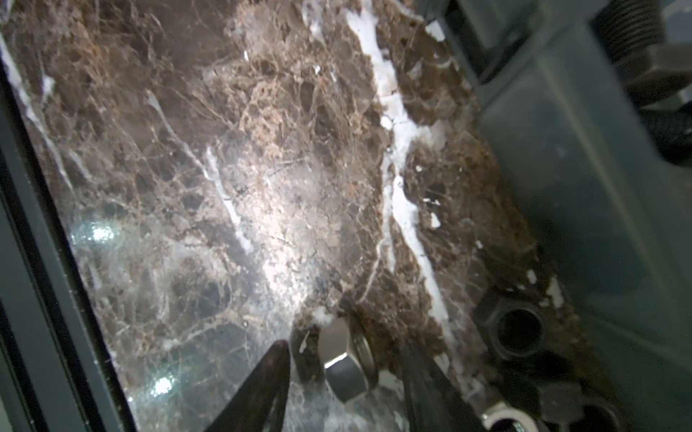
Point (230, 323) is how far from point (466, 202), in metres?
0.111 m

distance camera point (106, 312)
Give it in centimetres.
11.5 cm

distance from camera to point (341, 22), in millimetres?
100 mm

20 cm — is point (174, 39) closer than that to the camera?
Yes

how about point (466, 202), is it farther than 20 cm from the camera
No

